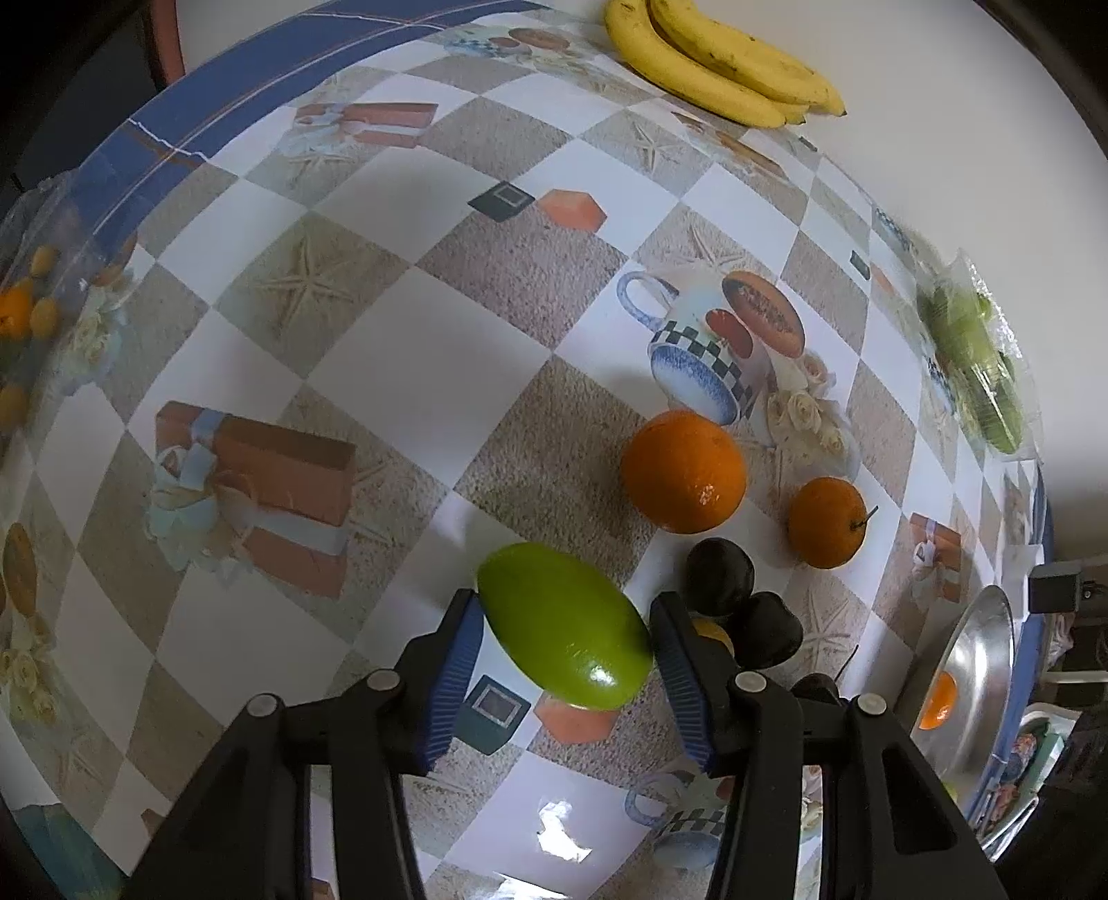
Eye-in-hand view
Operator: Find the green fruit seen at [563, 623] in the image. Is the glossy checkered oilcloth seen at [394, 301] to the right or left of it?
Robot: Left.
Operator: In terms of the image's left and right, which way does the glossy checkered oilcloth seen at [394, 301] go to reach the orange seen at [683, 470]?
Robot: Right.
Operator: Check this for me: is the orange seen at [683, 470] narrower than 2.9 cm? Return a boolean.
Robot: False
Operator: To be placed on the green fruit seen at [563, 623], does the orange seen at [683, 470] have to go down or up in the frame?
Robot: Down.
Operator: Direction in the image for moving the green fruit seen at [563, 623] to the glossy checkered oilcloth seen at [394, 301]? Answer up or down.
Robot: Up.
